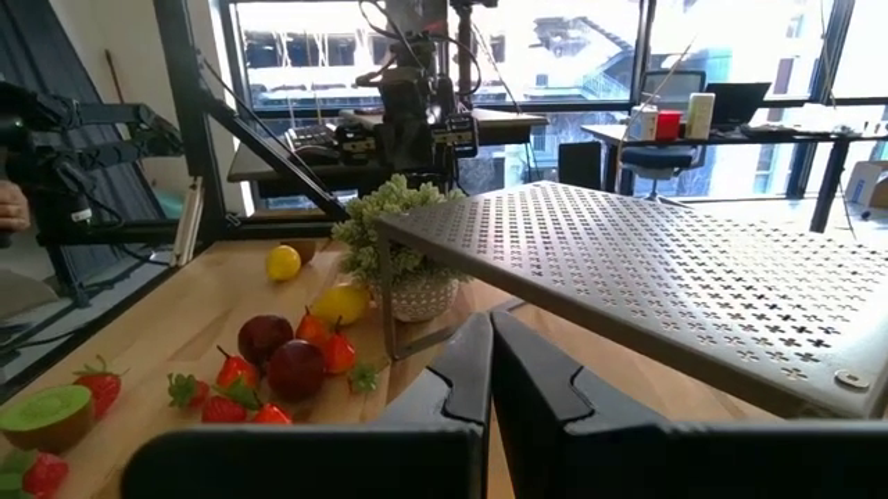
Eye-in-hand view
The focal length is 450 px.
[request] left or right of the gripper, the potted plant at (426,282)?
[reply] Left for the potted plant at (426,282).
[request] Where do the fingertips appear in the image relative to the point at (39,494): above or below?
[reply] In the image, the fingertips are above the point at (39,494).
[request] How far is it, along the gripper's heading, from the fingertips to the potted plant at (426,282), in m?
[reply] The potted plant at (426,282) is 0.306 metres ahead.
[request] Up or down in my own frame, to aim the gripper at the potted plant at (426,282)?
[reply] It's down in the gripper's frame.
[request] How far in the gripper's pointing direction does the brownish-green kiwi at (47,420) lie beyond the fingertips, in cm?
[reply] About 14.6 centimetres along the axis.
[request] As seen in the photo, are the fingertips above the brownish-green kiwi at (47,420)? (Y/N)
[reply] Y.
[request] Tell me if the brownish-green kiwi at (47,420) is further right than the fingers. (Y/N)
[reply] N
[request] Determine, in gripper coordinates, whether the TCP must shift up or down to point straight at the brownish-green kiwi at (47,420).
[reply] It's down in the gripper's frame.
